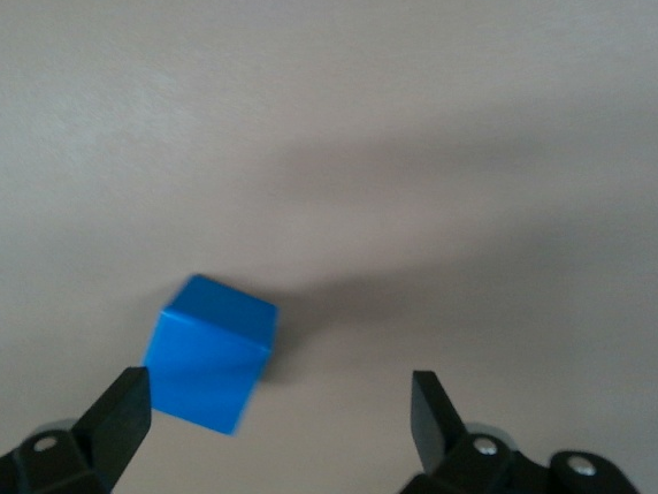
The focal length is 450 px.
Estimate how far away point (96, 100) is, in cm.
22.0
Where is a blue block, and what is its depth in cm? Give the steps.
Position in the image: (211, 344)
Endpoints: (181, 417), (232, 289)
Apparent size = √((232 - 181)² + (417 - 289)²) = 138 px
Physical size ≈ 6.4 cm
Distance from the camera = focal length × physical size / apparent size = 450 × 6.4 / 138 = 20.9 cm
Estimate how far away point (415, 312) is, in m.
0.243
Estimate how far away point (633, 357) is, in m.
0.249
